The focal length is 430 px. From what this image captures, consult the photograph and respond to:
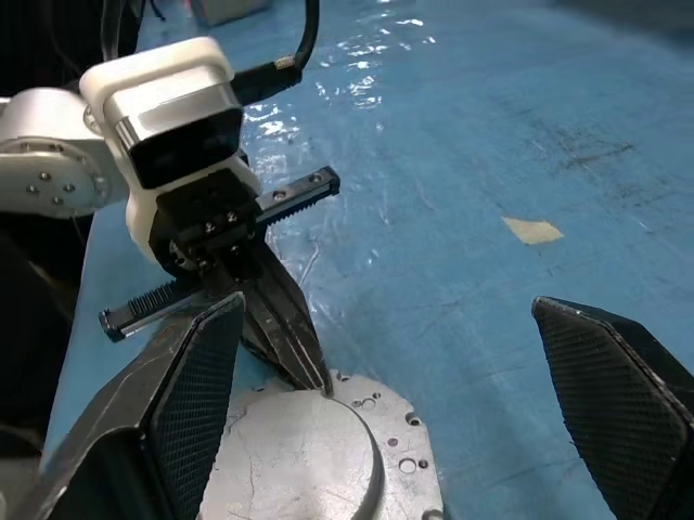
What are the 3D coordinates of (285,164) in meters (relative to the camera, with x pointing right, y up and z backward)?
(-0.044, 0.077, -0.336)

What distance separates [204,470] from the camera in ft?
0.249

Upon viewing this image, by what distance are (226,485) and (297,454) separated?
0.024 metres

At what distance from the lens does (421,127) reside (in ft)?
1.167

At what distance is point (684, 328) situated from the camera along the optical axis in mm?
197

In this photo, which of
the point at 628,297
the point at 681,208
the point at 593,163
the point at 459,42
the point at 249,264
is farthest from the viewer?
the point at 459,42

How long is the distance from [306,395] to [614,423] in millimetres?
102

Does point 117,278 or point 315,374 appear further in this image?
point 117,278

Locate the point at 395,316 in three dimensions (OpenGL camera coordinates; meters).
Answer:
(0.028, -0.029, -0.221)

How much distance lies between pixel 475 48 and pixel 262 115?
251 millimetres

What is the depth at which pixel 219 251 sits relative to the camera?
0.588 ft

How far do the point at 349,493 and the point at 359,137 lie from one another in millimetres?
287

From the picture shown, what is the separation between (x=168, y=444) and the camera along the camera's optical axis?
0.063 metres

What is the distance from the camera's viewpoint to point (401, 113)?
0.377 m

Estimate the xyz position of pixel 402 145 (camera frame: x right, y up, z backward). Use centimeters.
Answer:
(4.8, 9.2, -33.7)

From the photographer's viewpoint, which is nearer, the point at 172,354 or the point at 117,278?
the point at 172,354

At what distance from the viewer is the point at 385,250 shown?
25.6 centimetres

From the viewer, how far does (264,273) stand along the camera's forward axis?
178 millimetres

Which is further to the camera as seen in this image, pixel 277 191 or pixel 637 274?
pixel 637 274

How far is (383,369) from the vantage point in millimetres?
201

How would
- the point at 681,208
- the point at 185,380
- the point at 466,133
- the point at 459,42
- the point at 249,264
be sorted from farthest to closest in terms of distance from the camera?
the point at 459,42
the point at 466,133
the point at 681,208
the point at 249,264
the point at 185,380

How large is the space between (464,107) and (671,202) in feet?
0.580

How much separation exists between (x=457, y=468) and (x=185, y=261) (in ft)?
0.464
